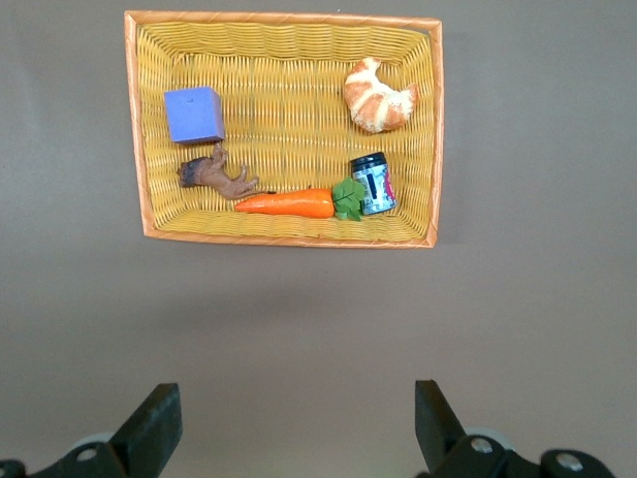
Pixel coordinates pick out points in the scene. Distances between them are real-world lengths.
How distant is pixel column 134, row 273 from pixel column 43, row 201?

170 millimetres

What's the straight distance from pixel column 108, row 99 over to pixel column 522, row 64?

587 millimetres

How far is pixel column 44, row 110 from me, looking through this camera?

580 millimetres

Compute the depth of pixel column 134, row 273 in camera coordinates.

612 millimetres

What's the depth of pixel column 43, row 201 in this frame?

601 millimetres

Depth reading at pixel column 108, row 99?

575 millimetres

